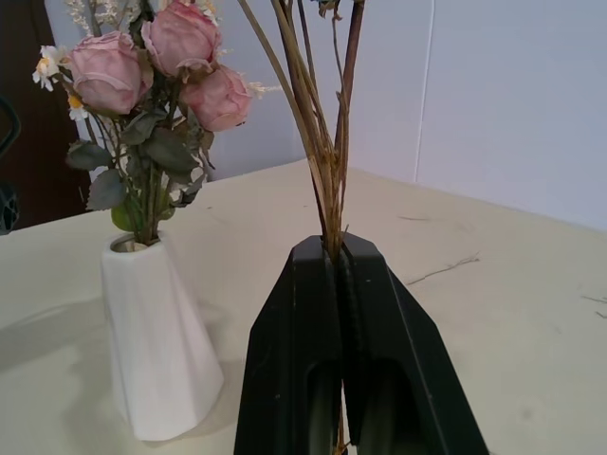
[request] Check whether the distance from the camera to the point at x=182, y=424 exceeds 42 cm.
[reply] nope
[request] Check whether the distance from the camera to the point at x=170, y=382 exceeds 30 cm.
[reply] nope
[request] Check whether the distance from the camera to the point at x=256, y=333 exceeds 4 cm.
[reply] yep
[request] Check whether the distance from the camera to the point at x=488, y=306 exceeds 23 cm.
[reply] yep
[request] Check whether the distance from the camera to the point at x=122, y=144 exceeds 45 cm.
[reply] nope
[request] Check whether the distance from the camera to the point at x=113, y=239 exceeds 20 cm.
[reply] yep
